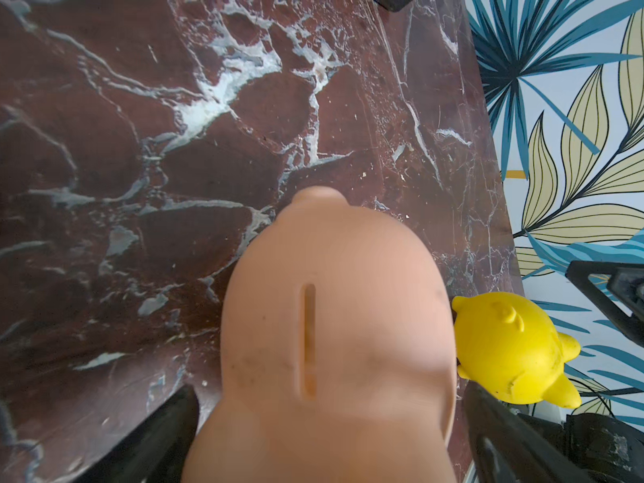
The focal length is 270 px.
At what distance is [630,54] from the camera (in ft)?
1.37

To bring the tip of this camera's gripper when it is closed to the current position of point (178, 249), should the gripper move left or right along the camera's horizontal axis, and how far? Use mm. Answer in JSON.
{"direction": "left", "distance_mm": 78}

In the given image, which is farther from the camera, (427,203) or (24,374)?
(427,203)

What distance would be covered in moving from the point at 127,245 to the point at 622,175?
710 millimetres

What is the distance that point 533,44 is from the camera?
0.49m

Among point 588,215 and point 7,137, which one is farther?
point 588,215

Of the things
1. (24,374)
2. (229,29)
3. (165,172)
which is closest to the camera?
(24,374)

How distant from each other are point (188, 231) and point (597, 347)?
78.8cm

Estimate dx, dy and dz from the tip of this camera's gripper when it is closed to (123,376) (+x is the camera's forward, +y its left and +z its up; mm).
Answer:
(29, 92, -7)

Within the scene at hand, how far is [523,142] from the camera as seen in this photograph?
54.6 centimetres

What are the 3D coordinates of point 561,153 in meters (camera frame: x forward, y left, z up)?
(0.508, -0.462, 0.158)

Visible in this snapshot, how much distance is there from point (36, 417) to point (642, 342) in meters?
0.39

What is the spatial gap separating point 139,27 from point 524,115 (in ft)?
2.13

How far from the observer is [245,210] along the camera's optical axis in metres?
0.17

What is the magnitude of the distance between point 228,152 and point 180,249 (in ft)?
0.20

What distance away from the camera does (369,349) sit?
0.281 ft

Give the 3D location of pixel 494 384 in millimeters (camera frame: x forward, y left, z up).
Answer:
(277, -179, -139)

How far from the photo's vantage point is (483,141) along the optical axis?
0.49 meters

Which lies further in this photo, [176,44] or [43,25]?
[176,44]

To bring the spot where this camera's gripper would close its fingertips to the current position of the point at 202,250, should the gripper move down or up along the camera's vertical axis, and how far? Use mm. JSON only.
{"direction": "up", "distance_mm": 45}

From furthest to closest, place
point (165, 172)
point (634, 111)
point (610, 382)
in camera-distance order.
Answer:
point (610, 382) > point (634, 111) > point (165, 172)

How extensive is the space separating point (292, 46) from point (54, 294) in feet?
0.68

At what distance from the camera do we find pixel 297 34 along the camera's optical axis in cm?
21.5

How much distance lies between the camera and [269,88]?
0.19 m

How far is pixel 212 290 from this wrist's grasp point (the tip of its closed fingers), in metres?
0.09

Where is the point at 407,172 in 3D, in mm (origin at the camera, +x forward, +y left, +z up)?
(303, -97, 73)

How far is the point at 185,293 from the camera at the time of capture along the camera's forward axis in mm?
144
